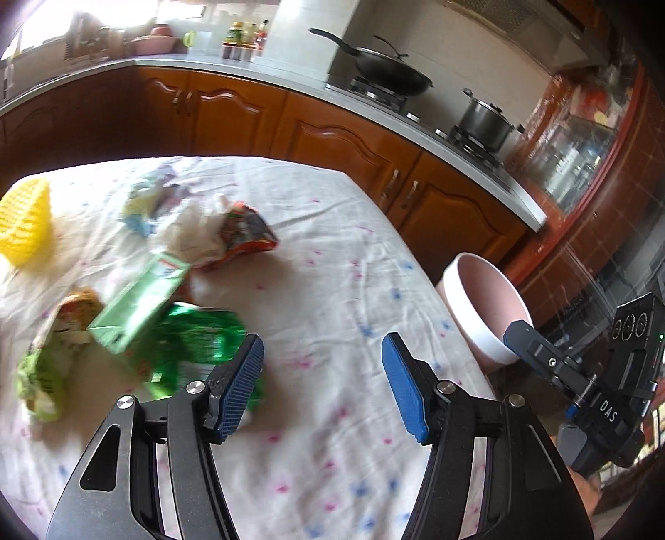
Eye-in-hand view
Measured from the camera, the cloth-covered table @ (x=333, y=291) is 25.9 cm away.
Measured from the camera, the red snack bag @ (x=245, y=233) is 23.0 cm away.
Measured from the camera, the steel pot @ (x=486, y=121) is 66.6 cm away.
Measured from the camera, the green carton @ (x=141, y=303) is 13.5 cm away.
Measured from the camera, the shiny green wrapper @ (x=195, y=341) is 15.2 cm away.
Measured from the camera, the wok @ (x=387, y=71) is 66.3 cm away.
